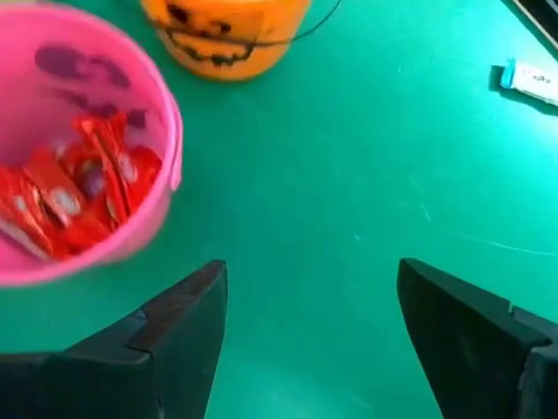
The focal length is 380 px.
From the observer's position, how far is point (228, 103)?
331 mm

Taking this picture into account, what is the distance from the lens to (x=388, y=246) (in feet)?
1.05

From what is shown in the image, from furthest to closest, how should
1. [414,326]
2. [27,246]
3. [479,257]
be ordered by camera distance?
[479,257] > [27,246] > [414,326]

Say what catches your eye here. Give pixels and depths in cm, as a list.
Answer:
- pink bucket (33, 151): 26.6 cm

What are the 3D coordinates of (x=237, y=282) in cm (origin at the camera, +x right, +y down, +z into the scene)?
(-3.3, 5.7, 29.9)

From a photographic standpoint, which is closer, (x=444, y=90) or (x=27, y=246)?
(x=27, y=246)

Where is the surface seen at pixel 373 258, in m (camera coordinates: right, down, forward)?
(0.080, 0.042, 0.317)

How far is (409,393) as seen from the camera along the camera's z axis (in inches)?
11.69

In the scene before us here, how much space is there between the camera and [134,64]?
212 mm

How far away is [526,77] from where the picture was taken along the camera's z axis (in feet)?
1.20

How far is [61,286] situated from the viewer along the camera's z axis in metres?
0.28

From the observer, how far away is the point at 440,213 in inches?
13.15

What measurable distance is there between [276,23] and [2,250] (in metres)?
0.22

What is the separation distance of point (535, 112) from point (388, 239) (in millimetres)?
207

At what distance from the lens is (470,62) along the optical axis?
373 millimetres

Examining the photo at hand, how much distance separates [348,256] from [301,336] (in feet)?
0.25

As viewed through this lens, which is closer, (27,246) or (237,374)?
(27,246)

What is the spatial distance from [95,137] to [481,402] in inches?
10.02
